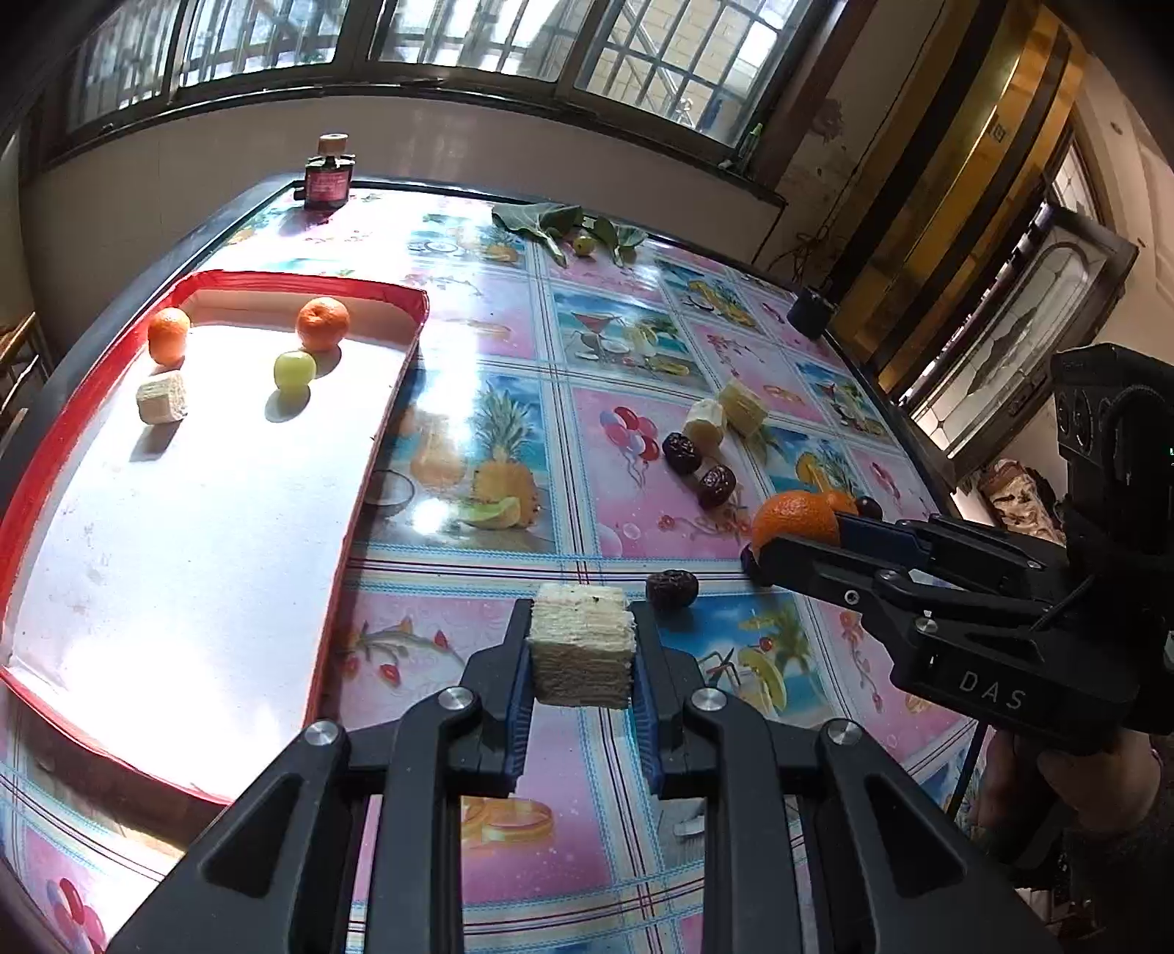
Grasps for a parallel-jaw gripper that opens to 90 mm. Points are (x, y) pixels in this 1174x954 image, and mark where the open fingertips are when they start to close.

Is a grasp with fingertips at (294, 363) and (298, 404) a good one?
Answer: Yes

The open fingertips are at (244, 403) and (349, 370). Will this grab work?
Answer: Yes

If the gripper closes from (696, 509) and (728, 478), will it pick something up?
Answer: Yes

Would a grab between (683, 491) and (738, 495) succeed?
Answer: Yes

